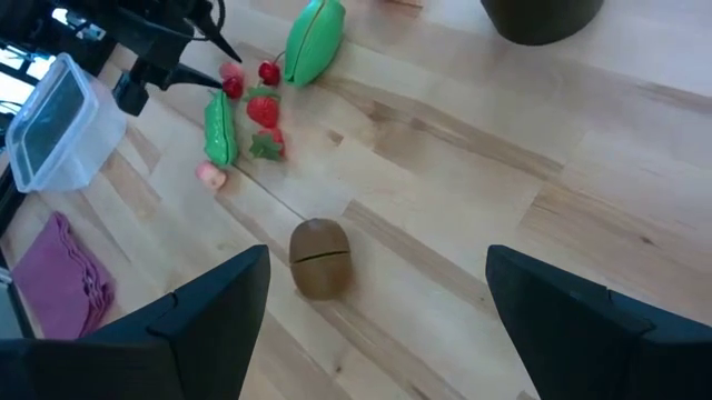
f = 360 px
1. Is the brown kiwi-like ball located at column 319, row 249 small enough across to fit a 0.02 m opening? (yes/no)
no
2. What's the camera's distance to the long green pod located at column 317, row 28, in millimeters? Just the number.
342
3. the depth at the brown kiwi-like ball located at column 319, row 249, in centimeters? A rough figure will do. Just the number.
28
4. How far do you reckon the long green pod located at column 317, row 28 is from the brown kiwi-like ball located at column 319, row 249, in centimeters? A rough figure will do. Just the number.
21
